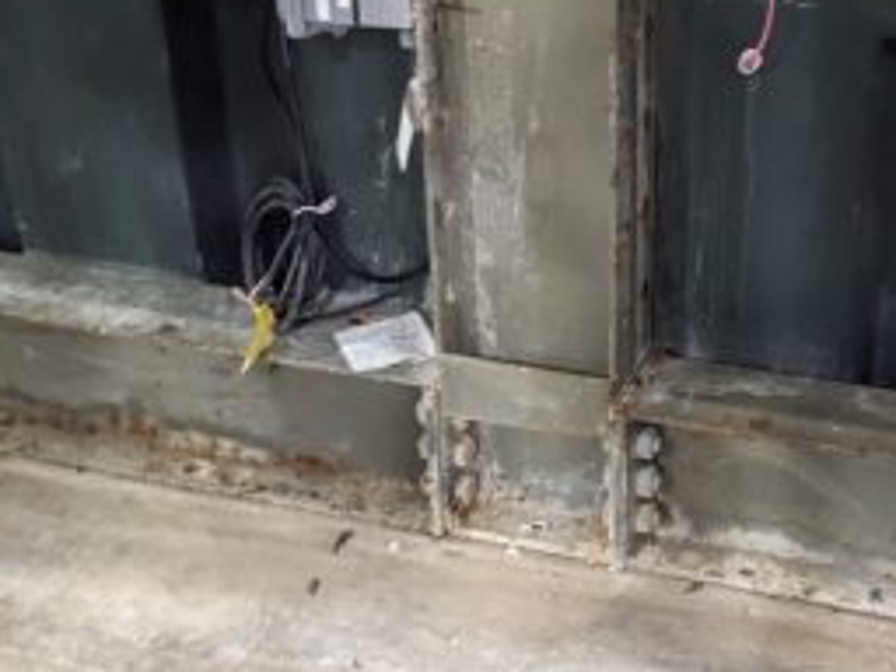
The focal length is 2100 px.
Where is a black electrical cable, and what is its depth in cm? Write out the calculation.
Pixel: (302, 222)
Edges: (271, 15), (320, 316)
Size in the image = √((320 - 271)² + (316 - 15)²) = 305 px
Actual size ≈ 33.7 cm
Distance from the camera = focal length · actual size / size in the image = 2100 · 33.7 / 305 = 232.0 cm
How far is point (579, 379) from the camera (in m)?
2.108
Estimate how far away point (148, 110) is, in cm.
228.1
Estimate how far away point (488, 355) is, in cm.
214.0
